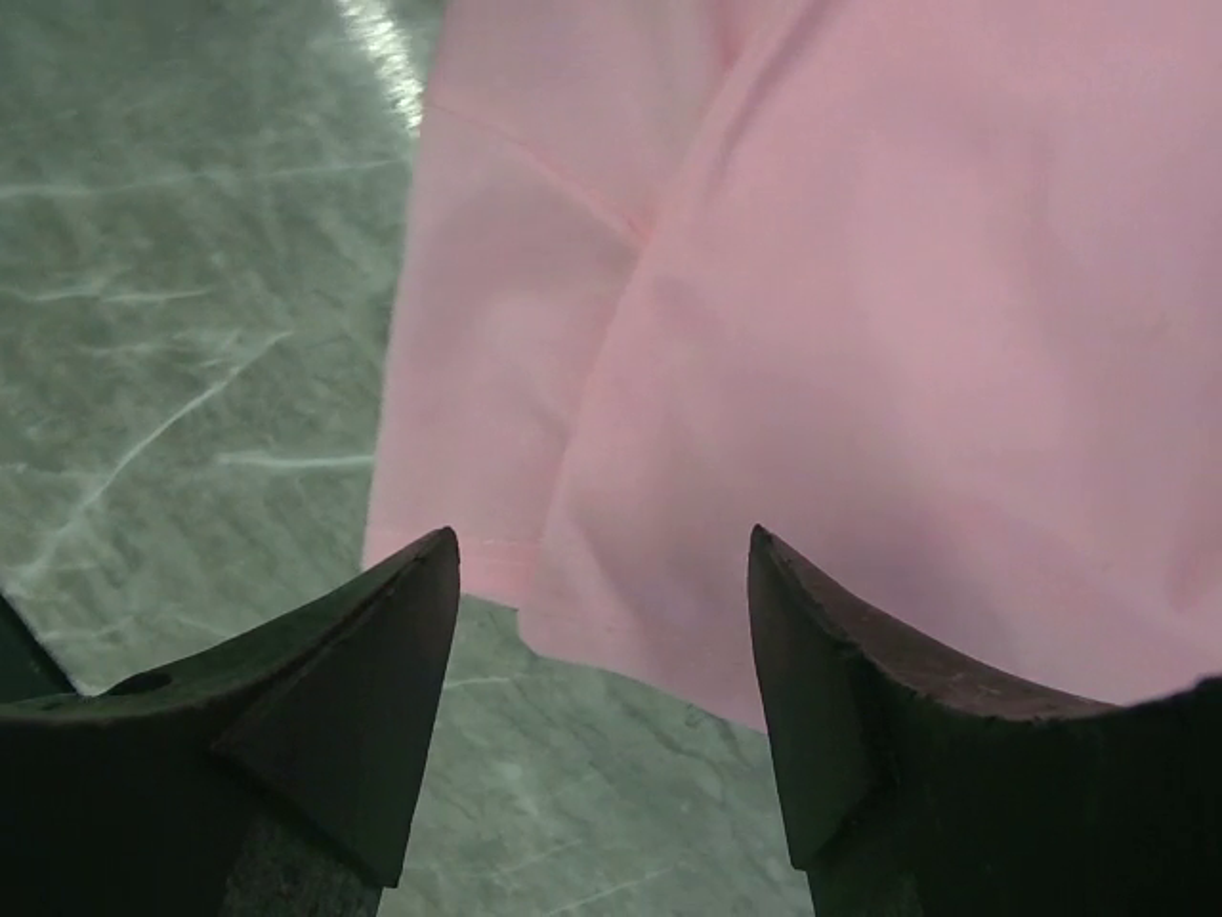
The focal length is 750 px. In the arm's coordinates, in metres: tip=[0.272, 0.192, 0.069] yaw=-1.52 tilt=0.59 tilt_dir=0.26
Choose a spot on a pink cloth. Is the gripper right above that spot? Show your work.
Pink cloth: pixel (850, 276)
Spot straight below the gripper: (638, 461)
Error right in the image ≈ 0.052 m
Error up in the image ≈ 0.050 m
Image right, in the arm's axes = (cos(yaw), sin(yaw)) = (cos(-1.52), sin(-1.52)) = (0.051, -0.999)
Image up, in the arm's axes = (-sin(yaw), cos(yaw)) = (0.999, 0.051)
Move = error right × image right + error up × image up = 0.052 × (0.051, -0.999) + 0.050 × (0.999, 0.051) = (0.053, -0.049) m
Target = tip + move = (0.272, 0.192) + (0.053, -0.049) = (0.325, 0.143) m
Length of the move = √(0.053² + (-0.049)²) = 0.072 m
Lined up (within 0.02 m)? 0.072 ≥ 0.02, so no
